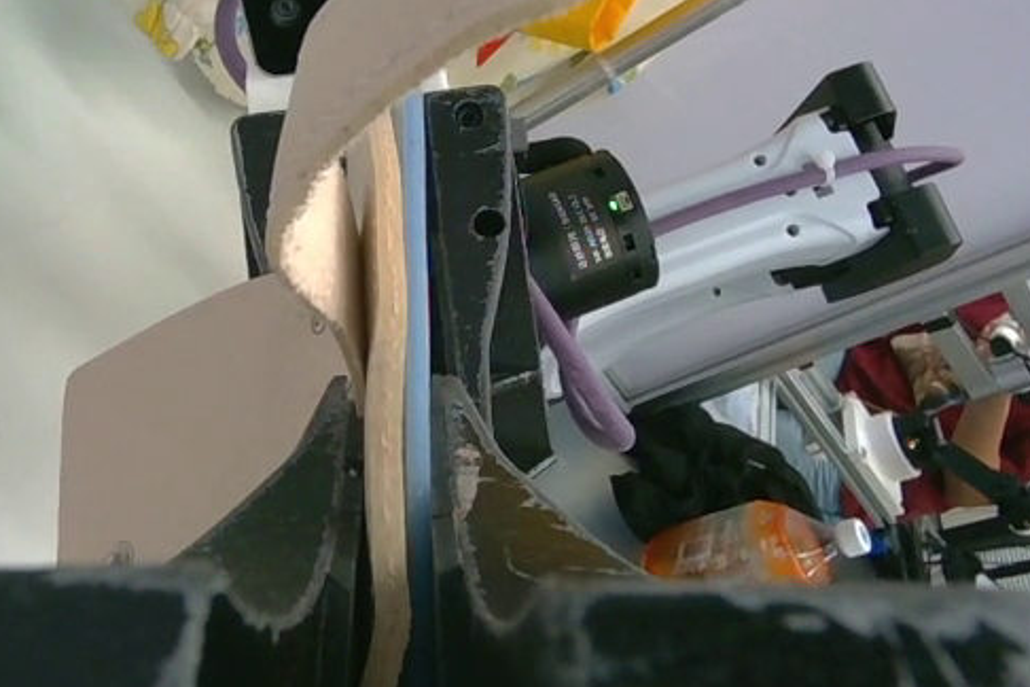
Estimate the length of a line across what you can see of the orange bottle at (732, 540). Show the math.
True size: about 19.4 cm
Opposite edges: (654, 538), (872, 545)
Size in the image = sqrt((872 - 654)^2 + (545 - 538)^2) = 218 px
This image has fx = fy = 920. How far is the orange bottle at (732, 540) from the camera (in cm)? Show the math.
Distance from the camera = focal length * true size / size in the image = 920 * 19.4 / 218 = 81.9 cm
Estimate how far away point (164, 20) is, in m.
0.512
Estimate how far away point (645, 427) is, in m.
0.963
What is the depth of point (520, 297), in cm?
23.9
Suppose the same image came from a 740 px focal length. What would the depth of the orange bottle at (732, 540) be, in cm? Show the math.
Distance from the camera = focal length * true size / size in the image = 740 * 19.4 / 218 = 65.9 cm
